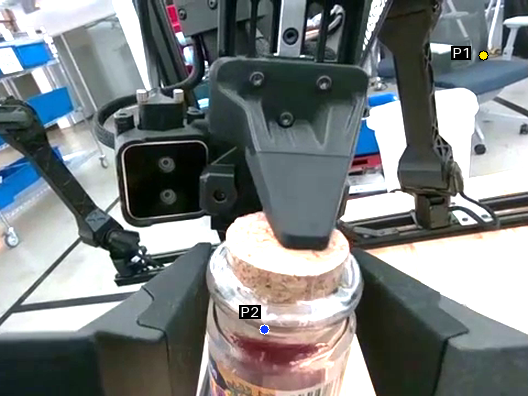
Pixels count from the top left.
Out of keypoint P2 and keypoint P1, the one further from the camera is keypoint P1.
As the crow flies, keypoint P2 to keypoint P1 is 3.47 m.
